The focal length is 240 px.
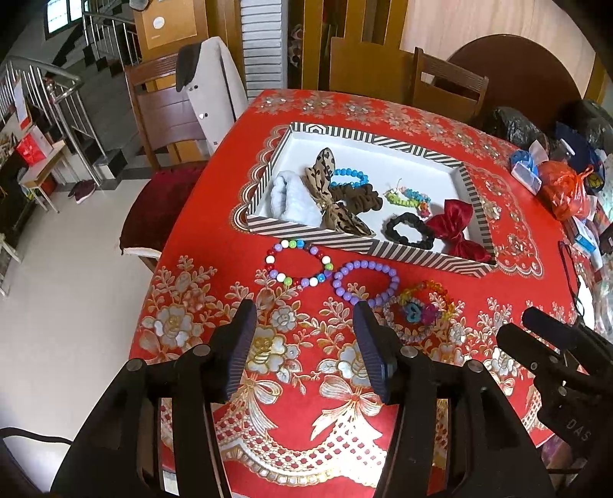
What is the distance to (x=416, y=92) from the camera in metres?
0.74

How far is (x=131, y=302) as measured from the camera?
3.165ft

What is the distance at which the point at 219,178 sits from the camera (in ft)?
1.13

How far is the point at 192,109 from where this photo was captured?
0.70m

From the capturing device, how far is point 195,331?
0.729ft

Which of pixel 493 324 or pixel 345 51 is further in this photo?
pixel 345 51

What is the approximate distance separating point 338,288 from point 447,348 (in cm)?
15.0

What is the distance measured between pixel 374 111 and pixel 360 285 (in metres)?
0.47

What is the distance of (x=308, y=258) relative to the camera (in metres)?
0.27

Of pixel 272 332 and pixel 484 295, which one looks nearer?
pixel 272 332

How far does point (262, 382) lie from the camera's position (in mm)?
200

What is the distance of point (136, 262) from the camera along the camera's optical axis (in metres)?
1.09

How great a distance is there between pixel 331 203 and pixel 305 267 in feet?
0.29

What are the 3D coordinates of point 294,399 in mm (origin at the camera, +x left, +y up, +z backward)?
(9, -142, -192)

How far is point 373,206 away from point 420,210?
0.265 ft

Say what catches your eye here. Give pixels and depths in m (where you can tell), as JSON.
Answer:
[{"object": "multicoloured bead bracelet", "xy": [298, 264]}, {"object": "coat", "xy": [214, 88], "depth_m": 0.650}, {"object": "white floor", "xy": [57, 307]}, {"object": "purple bead bracelet", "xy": [365, 281]}, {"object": "striped tray", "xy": [368, 251], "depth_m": 0.268}]

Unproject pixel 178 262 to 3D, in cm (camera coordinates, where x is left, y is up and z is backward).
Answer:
(15.6, -1.5, -26.5)

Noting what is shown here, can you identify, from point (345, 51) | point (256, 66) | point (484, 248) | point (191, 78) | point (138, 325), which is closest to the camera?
point (138, 325)
